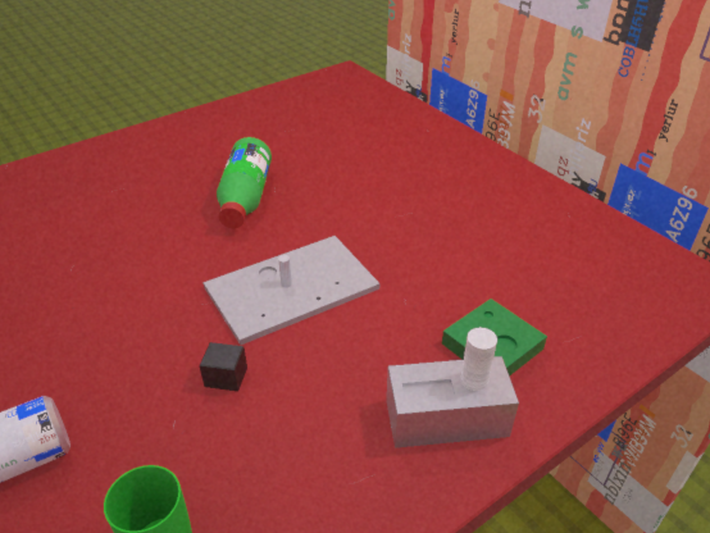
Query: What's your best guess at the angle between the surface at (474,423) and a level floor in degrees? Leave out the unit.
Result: 90
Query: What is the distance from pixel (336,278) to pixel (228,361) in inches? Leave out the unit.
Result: 6.8
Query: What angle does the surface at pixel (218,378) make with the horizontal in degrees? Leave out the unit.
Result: 90
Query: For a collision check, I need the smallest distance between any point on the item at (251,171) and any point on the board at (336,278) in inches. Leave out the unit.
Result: 2.5
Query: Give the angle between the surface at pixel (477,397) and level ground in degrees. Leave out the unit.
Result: 1
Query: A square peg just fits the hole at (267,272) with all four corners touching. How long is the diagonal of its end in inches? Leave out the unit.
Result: 0.8
